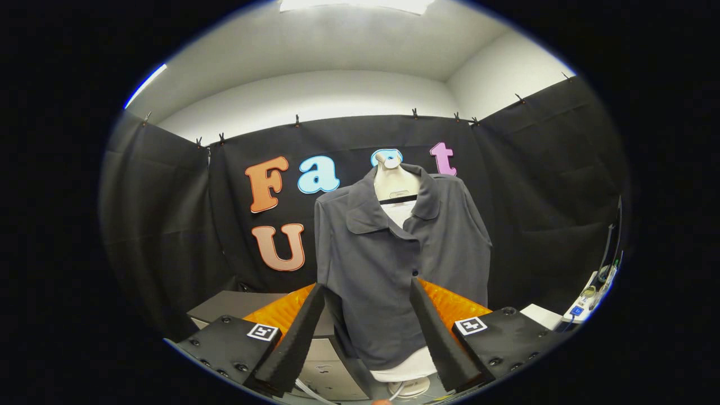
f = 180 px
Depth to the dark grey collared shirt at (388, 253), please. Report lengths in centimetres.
Somewhere near 39.6 cm.
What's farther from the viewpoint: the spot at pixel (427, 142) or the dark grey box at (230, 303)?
The spot at pixel (427, 142), it's more distant.
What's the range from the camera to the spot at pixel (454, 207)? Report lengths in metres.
0.427 m, roughly.
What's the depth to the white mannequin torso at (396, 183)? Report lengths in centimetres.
45.3 cm from the camera.
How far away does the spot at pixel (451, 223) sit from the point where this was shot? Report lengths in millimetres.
Looks like 418 mm.
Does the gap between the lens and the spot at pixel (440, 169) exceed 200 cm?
Nope.
